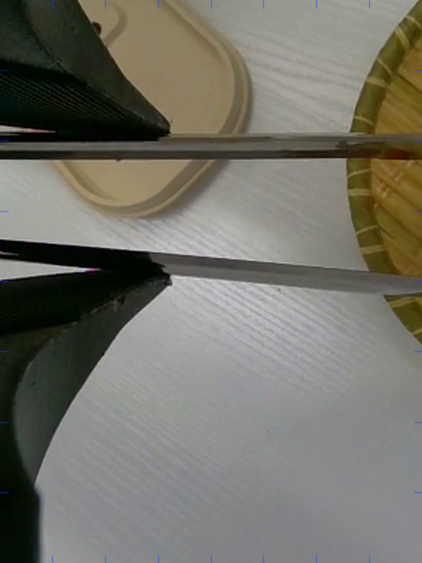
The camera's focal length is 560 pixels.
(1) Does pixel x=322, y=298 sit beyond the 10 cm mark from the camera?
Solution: yep
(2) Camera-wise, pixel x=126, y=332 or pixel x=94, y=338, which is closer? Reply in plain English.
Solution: The nearer one is pixel x=94, y=338.
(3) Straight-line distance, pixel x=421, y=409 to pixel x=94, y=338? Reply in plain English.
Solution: About 16.8 cm apart.
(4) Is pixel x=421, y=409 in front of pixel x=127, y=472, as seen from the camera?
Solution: yep
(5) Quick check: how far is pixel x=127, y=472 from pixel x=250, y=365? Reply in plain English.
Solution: Estimated: 8.3 cm.
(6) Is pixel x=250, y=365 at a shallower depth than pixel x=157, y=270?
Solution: nope
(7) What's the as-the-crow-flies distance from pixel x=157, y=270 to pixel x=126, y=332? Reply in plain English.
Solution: Looks like 14.5 cm.
